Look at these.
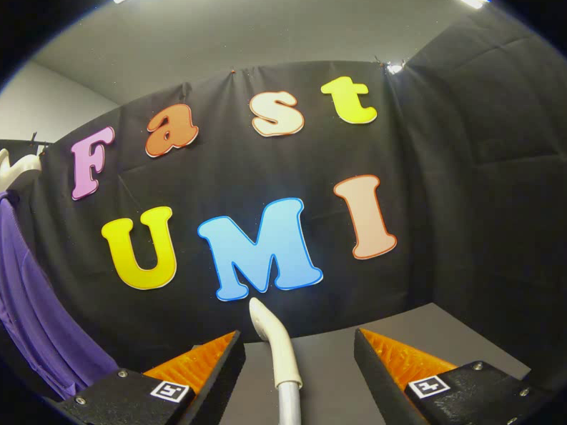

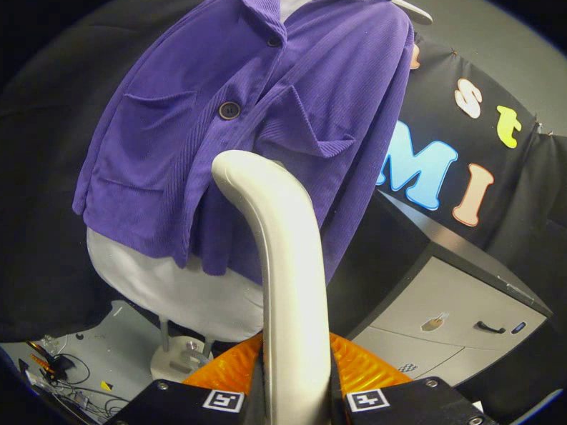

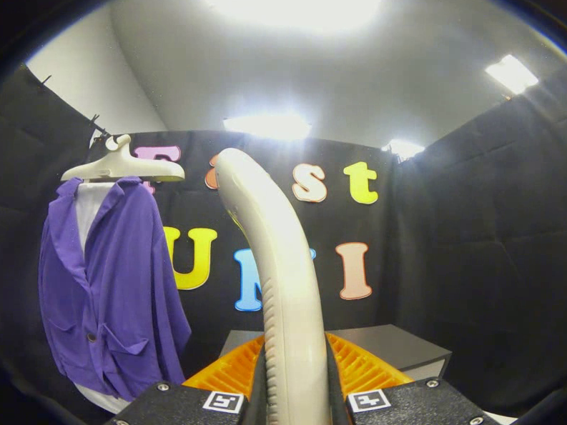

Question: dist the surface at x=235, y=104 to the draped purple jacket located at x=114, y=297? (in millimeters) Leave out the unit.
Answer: 3236

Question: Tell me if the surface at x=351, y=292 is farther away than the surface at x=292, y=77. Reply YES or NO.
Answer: NO

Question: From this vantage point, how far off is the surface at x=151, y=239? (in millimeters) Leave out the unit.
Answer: 403

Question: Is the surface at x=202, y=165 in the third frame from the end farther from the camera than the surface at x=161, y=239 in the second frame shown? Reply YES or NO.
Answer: YES

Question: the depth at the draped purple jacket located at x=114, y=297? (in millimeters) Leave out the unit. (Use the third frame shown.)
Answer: 328

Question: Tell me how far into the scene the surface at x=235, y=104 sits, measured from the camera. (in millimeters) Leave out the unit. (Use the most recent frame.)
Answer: 2915

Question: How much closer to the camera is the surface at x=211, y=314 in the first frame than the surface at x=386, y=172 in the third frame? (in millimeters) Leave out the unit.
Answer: 588

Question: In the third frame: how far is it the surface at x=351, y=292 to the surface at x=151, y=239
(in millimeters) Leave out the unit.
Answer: 880

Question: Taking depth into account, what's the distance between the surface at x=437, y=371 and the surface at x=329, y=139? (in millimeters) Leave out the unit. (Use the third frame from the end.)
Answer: 817

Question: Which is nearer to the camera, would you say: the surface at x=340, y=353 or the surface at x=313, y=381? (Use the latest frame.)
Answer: surface at x=313, y=381

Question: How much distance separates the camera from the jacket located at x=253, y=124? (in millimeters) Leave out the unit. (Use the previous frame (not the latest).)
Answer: 206

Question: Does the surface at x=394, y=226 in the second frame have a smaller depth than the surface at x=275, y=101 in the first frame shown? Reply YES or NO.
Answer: YES

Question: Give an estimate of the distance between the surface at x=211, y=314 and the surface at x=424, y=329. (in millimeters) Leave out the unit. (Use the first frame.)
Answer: 634

